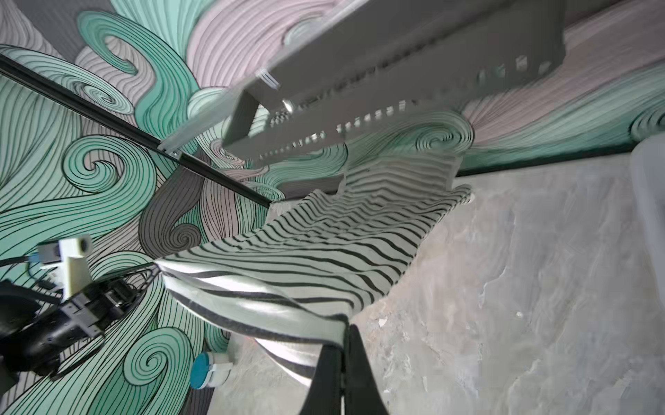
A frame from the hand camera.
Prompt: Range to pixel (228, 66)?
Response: 421 mm.

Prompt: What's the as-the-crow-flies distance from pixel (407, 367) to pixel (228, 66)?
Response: 615 mm.

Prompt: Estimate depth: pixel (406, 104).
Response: 212 mm.

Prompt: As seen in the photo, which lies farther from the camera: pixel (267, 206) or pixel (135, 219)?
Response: Pixel (267, 206).

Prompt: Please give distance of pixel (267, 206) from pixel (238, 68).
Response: 620 mm.

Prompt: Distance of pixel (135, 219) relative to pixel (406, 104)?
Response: 795 mm.

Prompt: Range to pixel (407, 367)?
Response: 437 mm.

